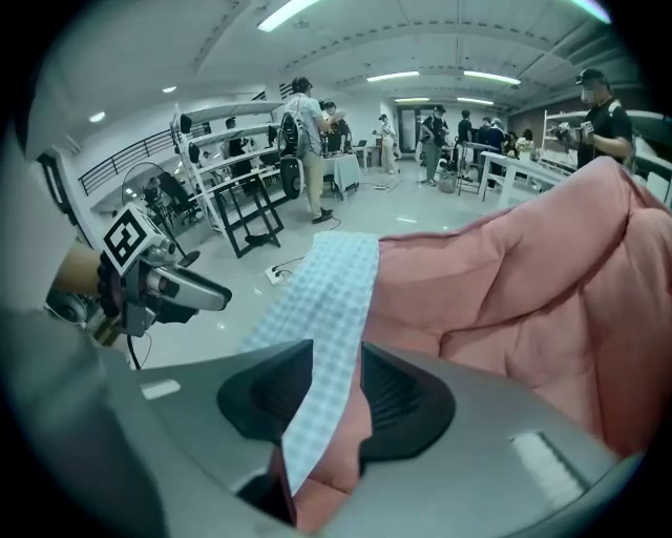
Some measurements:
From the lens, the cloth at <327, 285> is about 0.29 m away.
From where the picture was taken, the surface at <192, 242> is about 2.16 m away.
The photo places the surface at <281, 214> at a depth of 2.34 m.
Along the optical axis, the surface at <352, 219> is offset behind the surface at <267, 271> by 0.57 m.
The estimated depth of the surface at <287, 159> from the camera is 1.43 m.
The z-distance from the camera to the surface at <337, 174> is 2.18 m.
